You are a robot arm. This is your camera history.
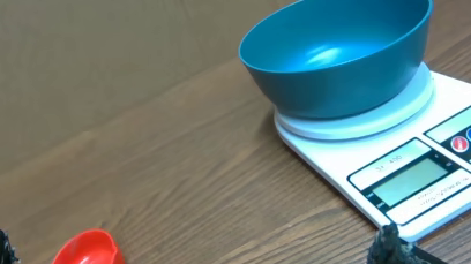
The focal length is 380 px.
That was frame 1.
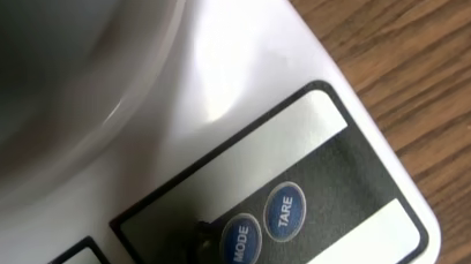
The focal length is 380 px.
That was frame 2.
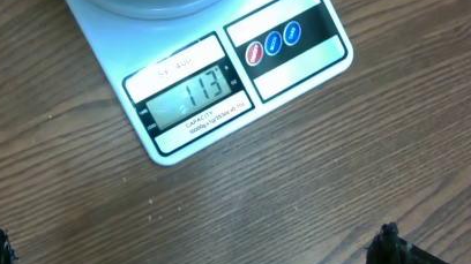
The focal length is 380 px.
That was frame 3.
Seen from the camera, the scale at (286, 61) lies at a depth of 25 cm.
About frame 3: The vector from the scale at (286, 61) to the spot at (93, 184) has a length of 15 cm.
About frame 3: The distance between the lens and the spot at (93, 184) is 24 cm.
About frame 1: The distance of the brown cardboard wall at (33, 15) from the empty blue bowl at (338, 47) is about 42 cm.
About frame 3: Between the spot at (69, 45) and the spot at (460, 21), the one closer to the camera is the spot at (69, 45).
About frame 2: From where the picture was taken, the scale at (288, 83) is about 10 cm away.
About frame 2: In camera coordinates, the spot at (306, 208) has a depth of 10 cm.
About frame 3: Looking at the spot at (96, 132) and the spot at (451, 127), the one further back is the spot at (451, 127).
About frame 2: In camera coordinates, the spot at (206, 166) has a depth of 10 cm.
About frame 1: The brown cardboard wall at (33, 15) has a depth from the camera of 50 cm.
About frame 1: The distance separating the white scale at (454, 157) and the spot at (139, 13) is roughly 45 cm.
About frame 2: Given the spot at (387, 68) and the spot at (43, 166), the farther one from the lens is the spot at (387, 68).
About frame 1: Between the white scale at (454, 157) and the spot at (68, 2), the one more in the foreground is the white scale at (454, 157).
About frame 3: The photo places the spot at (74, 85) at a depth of 24 cm.
